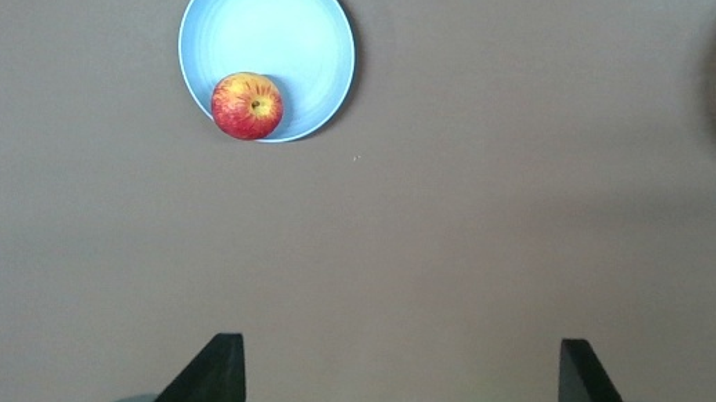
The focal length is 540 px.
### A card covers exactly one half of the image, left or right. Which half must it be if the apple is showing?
right

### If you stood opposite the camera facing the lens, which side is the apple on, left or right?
right

